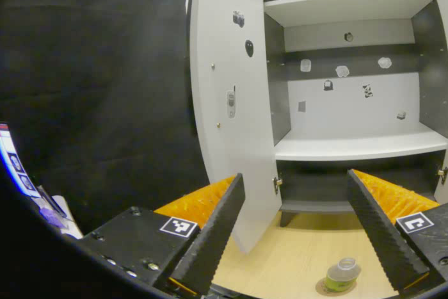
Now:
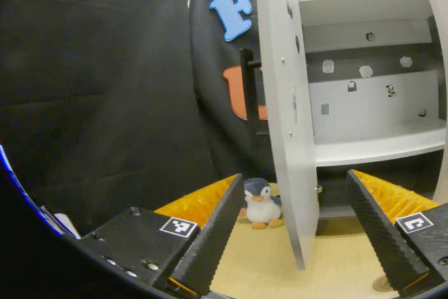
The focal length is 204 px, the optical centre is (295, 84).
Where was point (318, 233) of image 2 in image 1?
[285, 224]
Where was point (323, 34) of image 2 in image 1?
[303, 34]
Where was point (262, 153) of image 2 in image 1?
hidden
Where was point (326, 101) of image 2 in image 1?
[303, 99]
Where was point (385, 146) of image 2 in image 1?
[349, 146]
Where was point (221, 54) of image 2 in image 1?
hidden
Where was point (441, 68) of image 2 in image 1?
[426, 69]
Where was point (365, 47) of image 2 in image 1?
[343, 47]
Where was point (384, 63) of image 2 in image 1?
[365, 63]
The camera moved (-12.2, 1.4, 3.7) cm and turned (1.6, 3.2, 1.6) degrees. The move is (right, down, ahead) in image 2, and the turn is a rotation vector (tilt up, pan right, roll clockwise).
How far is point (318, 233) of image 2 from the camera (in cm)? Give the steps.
In image 1: (285, 224)
Lens distortion: too large to triangulate
Depth by eye ~ 49.8 cm
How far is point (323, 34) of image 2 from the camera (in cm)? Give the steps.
In image 1: (303, 34)
Lens distortion: too large to triangulate
Depth by eye ~ 72.2 cm
